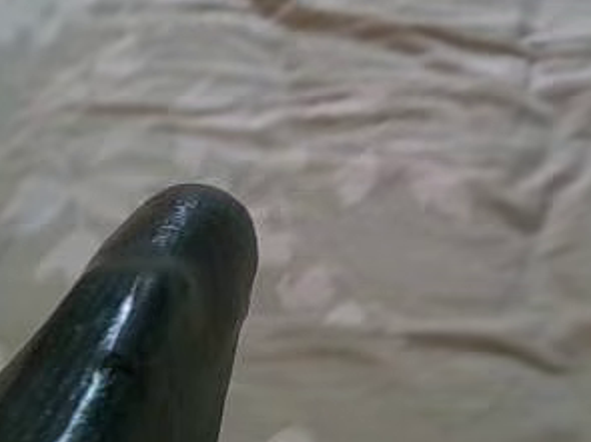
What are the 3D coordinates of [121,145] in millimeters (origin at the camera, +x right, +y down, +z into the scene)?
(-90, -40, 436)

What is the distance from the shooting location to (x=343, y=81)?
17.86 inches

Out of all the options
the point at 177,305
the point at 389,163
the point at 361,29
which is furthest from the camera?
the point at 361,29

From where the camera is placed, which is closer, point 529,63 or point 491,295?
point 491,295

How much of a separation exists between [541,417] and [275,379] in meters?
0.109

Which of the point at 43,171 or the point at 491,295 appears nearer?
the point at 491,295

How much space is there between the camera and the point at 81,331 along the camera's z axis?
0.071 m

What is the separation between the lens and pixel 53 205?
412 millimetres

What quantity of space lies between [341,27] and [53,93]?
0.548 ft

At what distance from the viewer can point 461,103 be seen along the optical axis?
432mm

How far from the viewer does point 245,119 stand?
44.0 centimetres

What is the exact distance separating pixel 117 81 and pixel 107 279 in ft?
1.339

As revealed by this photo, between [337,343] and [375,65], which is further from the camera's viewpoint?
[375,65]

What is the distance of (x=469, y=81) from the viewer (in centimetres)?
44.3

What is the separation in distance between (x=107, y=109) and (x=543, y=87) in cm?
24.0

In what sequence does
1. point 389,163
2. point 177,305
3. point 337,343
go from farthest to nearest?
point 389,163 > point 337,343 > point 177,305

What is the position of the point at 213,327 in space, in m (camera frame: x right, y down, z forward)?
(-0.009, 0.011, 0.089)

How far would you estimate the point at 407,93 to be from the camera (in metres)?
0.441

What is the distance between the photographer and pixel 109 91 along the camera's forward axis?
0.464 m

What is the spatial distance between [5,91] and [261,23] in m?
0.148

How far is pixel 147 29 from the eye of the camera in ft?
1.637

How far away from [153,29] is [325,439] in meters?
0.287

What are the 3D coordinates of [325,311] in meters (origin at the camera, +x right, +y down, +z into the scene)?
(0.013, 0.039, 0.355)
